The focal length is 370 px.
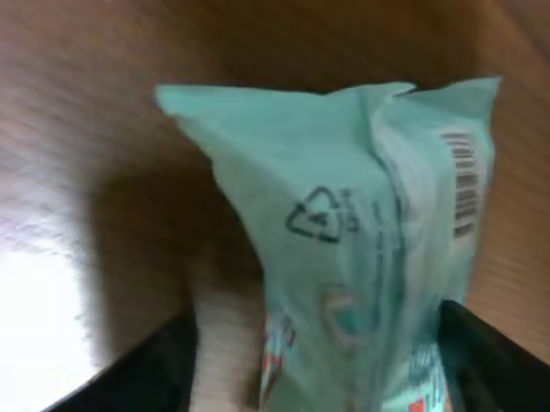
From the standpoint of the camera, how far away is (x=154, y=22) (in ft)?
0.264

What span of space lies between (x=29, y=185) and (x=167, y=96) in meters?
0.034

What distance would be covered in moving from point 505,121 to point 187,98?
0.095 metres

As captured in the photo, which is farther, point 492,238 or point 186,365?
point 492,238

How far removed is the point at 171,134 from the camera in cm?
8.6

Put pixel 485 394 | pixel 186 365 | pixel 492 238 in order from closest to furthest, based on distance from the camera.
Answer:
pixel 485 394 < pixel 186 365 < pixel 492 238

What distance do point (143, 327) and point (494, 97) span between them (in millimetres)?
118

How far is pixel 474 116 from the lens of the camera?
91 mm

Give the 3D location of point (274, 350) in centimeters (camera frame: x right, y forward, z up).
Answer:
(0.0, 9.6, -3.7)

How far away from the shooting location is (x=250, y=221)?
0.259 feet

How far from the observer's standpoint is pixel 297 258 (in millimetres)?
76

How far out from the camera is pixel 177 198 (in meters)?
0.090

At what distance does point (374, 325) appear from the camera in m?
0.079

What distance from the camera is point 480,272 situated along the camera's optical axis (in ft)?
0.397

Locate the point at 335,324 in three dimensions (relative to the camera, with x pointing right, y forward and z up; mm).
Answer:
(13, 78, -25)

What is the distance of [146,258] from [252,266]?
2.6cm

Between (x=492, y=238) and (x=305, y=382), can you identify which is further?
(x=492, y=238)
